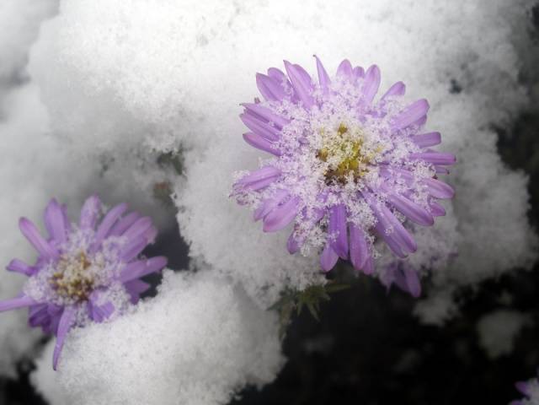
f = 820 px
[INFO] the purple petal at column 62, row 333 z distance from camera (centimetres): 13
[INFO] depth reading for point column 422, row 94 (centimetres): 14
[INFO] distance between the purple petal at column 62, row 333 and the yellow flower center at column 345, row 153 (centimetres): 6
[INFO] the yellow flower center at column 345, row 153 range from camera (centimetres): 12
